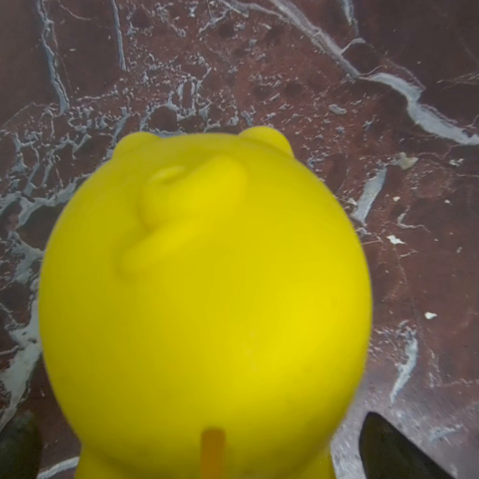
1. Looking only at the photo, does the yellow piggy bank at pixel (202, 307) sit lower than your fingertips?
no
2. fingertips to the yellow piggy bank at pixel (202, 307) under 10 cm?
yes
